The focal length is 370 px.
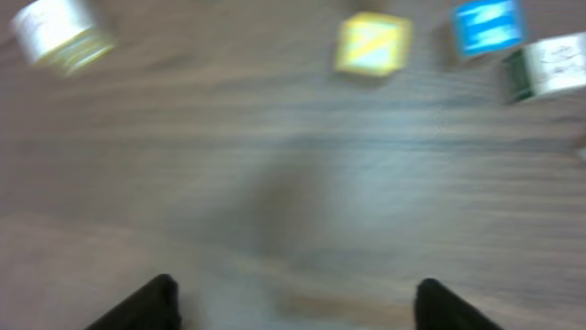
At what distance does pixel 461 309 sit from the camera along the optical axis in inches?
2.90

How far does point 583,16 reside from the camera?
0.227m

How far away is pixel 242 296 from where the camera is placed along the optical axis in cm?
23.2

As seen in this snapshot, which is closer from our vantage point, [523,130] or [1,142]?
[523,130]

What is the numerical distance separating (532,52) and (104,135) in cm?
26.4

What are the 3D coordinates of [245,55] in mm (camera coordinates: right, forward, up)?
(-31, 242, 71)

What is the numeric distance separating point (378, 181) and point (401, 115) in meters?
0.045

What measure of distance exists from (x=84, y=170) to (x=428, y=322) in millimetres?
233

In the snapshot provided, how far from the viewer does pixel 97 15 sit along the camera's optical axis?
0.822 ft

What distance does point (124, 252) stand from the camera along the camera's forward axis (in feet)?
0.782

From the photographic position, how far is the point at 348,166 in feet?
0.763

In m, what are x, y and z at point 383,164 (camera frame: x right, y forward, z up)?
(0.057, 0.231, 0.000)

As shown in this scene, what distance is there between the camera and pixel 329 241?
230mm

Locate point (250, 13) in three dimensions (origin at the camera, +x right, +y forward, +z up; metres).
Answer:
(-0.028, 0.243, 0.100)

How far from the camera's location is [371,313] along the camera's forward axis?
0.226 meters

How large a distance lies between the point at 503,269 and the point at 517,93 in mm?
108

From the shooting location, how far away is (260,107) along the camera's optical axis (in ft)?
0.784

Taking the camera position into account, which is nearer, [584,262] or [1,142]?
[584,262]

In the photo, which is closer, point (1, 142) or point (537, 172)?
point (537, 172)

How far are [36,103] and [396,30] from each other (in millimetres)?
236

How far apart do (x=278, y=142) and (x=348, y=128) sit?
4.5 centimetres
